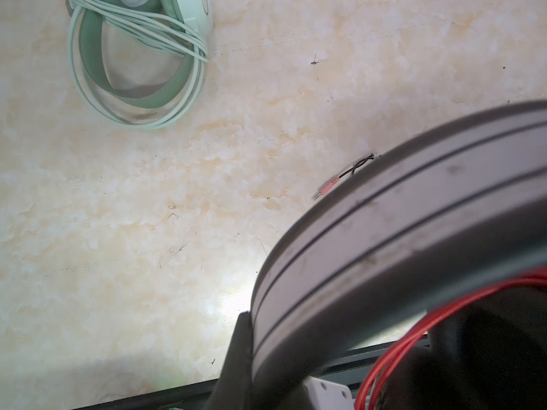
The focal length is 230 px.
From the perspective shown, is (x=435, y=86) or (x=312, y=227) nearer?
(x=312, y=227)

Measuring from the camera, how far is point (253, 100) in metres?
0.34

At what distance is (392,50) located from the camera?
14.34 inches

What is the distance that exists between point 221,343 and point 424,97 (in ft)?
1.53

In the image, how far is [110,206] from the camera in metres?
0.32

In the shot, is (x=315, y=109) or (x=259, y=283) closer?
(x=259, y=283)

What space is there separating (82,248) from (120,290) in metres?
0.08

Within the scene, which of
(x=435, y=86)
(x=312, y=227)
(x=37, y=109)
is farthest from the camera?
(x=435, y=86)

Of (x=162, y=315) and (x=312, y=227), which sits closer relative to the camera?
(x=312, y=227)

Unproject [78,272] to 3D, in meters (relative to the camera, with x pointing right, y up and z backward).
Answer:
(-0.282, -0.091, -0.313)

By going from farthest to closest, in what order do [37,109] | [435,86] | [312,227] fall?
1. [435,86]
2. [37,109]
3. [312,227]

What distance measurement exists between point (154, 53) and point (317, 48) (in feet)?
0.81

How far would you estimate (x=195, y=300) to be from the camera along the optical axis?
0.33m

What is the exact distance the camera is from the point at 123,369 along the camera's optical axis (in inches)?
12.74

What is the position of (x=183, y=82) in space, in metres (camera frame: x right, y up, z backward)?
(-0.116, 0.148, -0.281)

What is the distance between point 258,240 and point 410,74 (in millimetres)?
337

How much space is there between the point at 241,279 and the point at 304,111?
25.4cm

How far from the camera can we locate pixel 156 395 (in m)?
0.33

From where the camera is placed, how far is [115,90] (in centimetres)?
28.9

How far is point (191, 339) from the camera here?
1.098ft

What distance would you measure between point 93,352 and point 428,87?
0.62 meters

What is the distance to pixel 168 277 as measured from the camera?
0.33 meters

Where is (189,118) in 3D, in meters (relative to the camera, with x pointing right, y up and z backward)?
(-0.126, 0.122, -0.329)
